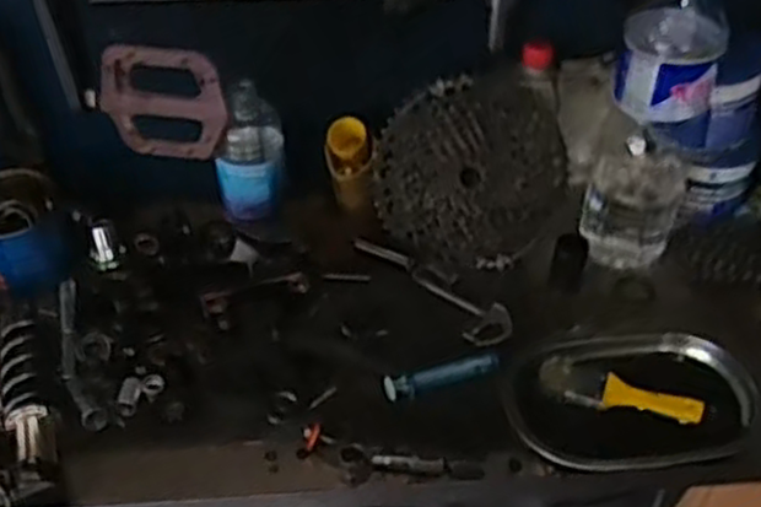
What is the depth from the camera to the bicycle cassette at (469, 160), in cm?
94.0
